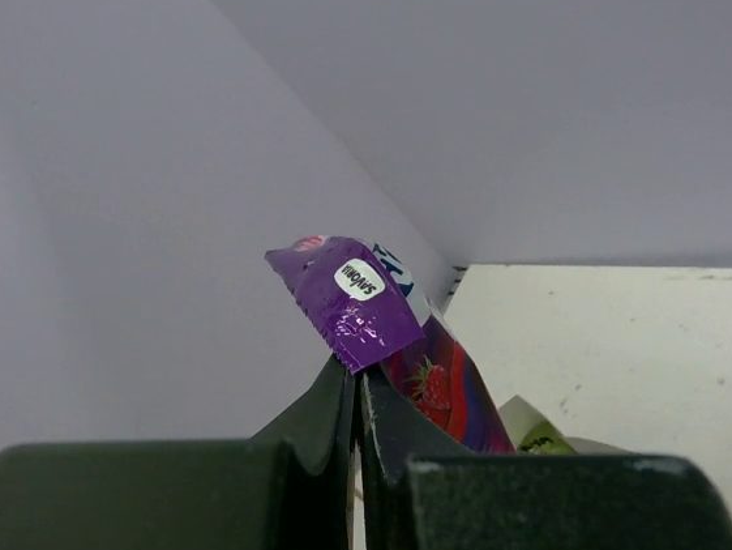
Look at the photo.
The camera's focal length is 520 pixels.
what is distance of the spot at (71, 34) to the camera 64.1 centimetres
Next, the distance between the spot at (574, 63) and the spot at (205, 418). 66.4 centimetres
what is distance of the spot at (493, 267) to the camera 95.5 centimetres
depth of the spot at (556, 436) 42.8 centimetres
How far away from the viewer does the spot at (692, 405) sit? 58.1 centimetres
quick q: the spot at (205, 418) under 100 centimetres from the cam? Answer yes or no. yes
